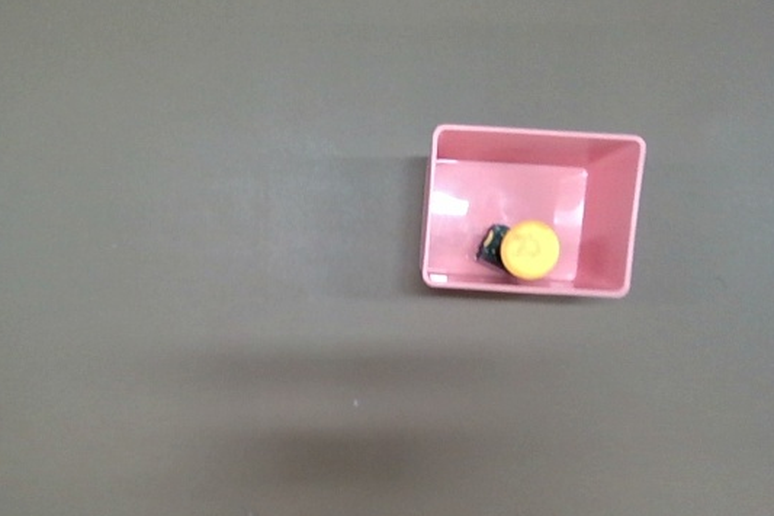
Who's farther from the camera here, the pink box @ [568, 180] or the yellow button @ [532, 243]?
pink box
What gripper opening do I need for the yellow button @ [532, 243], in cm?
3.9
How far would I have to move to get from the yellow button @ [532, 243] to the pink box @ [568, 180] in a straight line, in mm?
111
